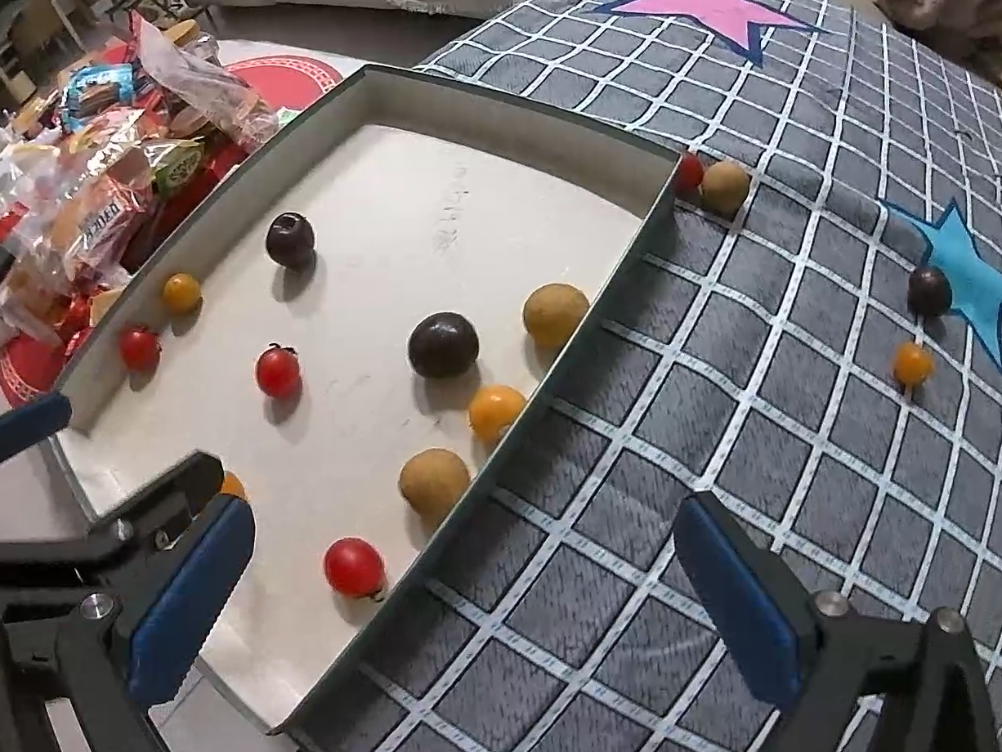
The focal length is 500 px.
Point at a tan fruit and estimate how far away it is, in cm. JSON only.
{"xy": [554, 311], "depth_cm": 19.0}
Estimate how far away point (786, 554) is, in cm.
15.2
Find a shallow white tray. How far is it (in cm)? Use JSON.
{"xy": [440, 193], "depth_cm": 25.7}
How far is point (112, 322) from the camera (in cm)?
22.3
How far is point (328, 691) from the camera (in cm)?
15.6
